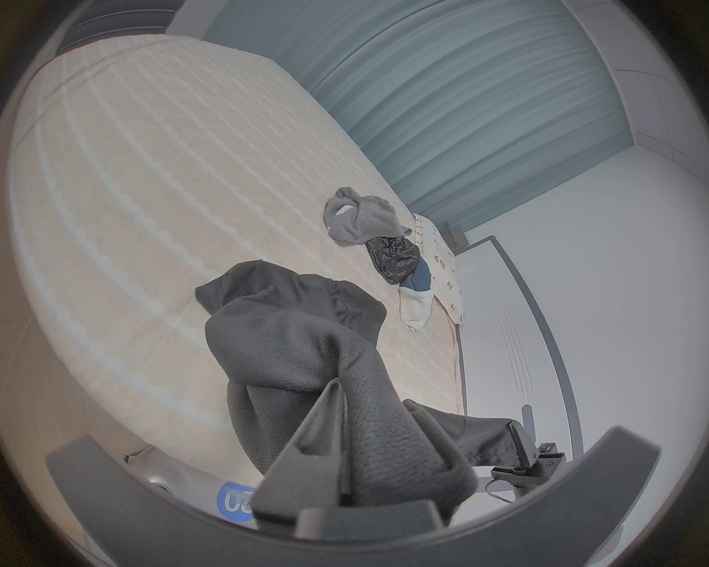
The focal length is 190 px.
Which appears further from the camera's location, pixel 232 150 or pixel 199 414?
pixel 232 150

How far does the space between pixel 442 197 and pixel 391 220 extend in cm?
126.6

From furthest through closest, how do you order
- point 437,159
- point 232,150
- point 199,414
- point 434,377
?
point 437,159, point 434,377, point 232,150, point 199,414

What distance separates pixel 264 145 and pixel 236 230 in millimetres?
285

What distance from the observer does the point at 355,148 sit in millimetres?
970

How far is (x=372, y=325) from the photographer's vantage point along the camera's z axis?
16.23 inches

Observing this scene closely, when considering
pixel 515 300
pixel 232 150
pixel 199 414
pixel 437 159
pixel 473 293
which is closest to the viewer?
pixel 199 414

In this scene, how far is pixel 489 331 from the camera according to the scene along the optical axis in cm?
79.8

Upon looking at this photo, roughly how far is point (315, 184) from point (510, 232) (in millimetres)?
1430

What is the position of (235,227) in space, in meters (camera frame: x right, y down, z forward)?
(-0.186, -0.087, 0.263)

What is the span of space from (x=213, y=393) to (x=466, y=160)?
1775 mm

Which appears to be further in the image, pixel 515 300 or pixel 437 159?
pixel 437 159

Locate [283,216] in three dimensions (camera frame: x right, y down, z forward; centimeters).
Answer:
(-13.9, -13.0, 34.9)

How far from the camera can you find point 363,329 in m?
0.390

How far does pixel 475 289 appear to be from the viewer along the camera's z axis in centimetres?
102.9

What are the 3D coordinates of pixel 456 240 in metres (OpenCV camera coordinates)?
(0.833, -0.352, 1.422)

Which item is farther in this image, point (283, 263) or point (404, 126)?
point (404, 126)

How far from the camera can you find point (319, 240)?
40.6cm

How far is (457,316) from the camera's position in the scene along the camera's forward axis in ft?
3.034

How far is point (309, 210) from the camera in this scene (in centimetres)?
41.8

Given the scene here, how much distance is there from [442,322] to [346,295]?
66.1 cm

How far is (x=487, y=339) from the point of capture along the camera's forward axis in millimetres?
781

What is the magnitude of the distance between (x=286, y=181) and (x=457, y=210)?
1.575m
